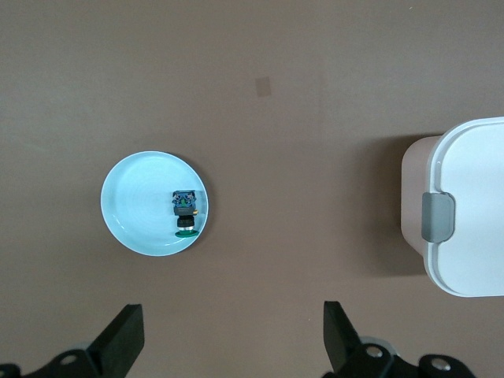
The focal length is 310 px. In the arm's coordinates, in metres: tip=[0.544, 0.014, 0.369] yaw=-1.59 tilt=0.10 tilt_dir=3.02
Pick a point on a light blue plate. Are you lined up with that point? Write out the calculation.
Light blue plate: at (138, 188)
Going straight down, the gripper lands at: (250, 187)
Gap right in the picture ≈ -0.194 m
Gap up in the picture ≈ 0.002 m
Picture right, in the arm's axes = (cos(yaw), sin(yaw)) = (cos(-1.59), sin(-1.59)) = (-0.019, -1.000)
Picture up, in the arm's axes = (-sin(yaw), cos(yaw)) = (1.000, -0.019)
Move = gap right * picture right + gap up * picture up = -0.194 * (-0.019, -1.000) + 0.002 * (1.000, -0.019) = (0.006, 0.194) m
Target = tip + move = (0.544, 0.014) + (0.006, 0.194) = (0.550, 0.208) m
Length of the move = sqrt(0.006^2 + 0.194^2) = 0.194 m
Lined up (within 0.02 m)? 0.194 >= 0.02, so no
